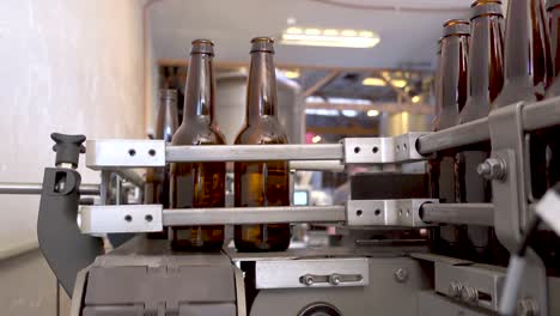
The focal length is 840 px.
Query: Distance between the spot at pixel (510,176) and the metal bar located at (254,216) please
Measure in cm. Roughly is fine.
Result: about 26 cm
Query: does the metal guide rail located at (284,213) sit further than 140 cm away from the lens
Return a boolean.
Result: false
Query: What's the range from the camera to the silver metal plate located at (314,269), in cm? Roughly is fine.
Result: about 79 cm
